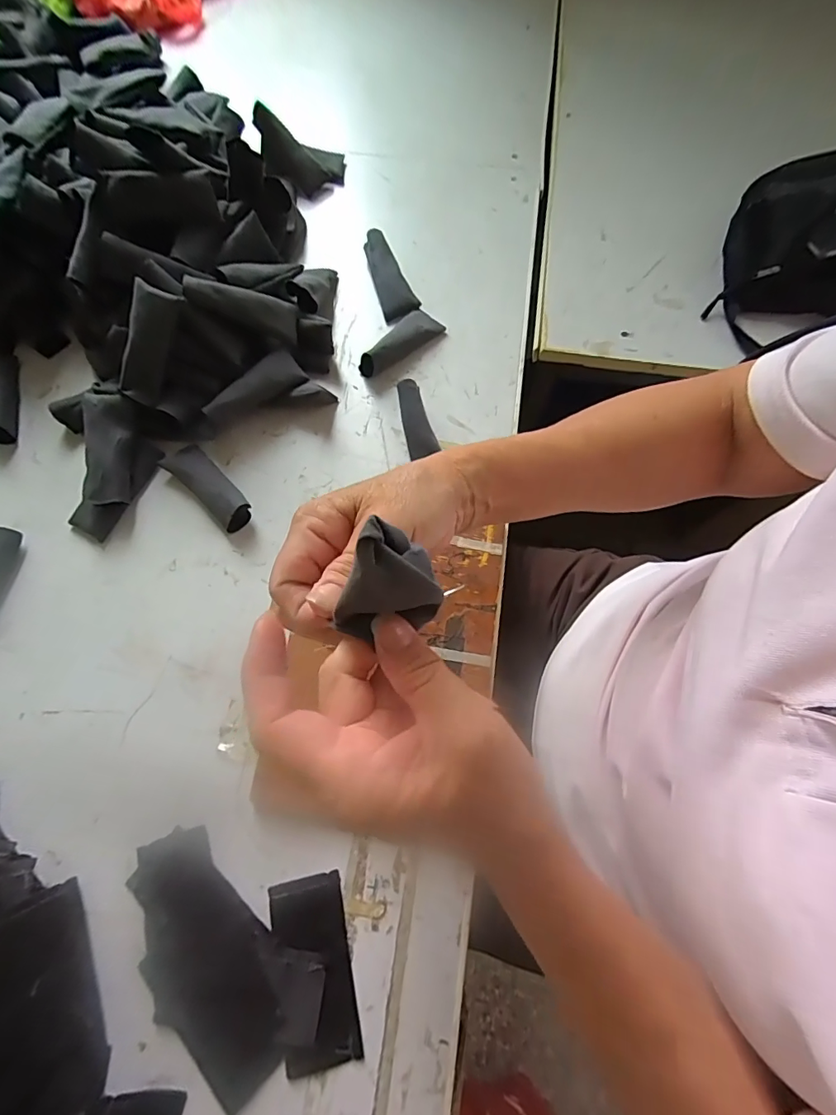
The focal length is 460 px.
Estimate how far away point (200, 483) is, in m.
0.434
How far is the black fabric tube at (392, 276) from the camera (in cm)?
53.0
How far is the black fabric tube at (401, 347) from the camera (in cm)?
50.0
